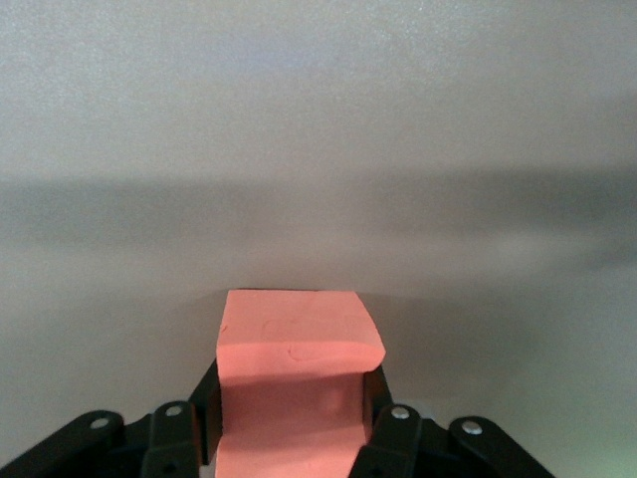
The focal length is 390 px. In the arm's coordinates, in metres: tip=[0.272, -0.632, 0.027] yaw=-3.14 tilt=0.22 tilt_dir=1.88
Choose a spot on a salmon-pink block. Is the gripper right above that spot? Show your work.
Salmon-pink block: at (295, 384)
Where the gripper would land: (297, 389)
Gap right in the image ≈ -0.001 m
Gap up in the image ≈ 0.018 m
Image right, in the arm's axes = (cos(yaw), sin(yaw)) = (cos(-3.14), sin(-3.14)) = (-1.000, -0.002)
Image up, in the arm's axes = (-sin(yaw), cos(yaw)) = (0.002, -1.000)
Move = gap right × image right + gap up × image up = -0.001 × (-1.000, -0.002) + 0.018 × (0.002, -1.000) = (0.001, -0.018) m
Target = tip + move = (0.272, -0.632) + (0.001, -0.018) = (0.273, -0.650) m
Length of the move = √(0.001² + (-0.018)²) = 0.018 m
Lined up (within 0.02 m)? 0.018 < 0.02, so yes
